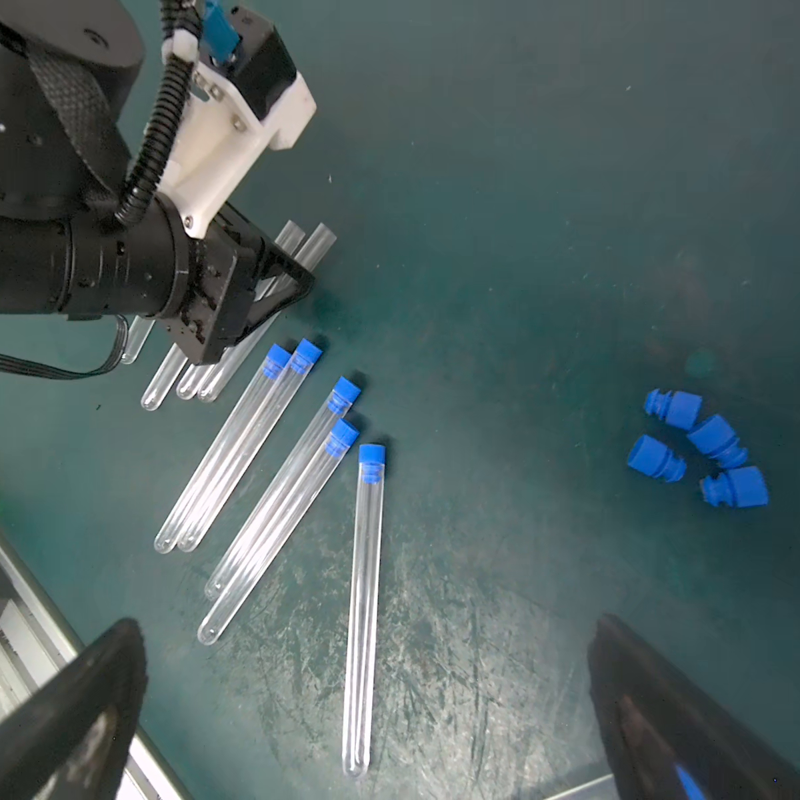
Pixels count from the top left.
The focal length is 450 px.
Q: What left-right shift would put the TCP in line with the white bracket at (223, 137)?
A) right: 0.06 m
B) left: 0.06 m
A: B
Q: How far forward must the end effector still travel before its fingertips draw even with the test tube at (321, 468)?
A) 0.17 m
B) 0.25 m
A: A
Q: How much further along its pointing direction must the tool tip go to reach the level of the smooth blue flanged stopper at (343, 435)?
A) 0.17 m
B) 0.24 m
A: A
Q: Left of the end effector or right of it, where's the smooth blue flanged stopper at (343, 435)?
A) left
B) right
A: A
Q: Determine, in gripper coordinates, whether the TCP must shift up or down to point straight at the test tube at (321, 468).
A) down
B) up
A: A
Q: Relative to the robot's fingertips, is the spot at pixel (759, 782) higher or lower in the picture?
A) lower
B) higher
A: A
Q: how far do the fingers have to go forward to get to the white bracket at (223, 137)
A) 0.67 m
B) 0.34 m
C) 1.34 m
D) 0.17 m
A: D
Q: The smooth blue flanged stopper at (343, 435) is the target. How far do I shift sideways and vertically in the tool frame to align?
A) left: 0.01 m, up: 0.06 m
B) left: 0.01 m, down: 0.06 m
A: B
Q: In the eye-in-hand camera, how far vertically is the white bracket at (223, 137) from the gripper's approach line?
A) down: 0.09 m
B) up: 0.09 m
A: B
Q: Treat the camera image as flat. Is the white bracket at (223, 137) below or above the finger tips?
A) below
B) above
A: B
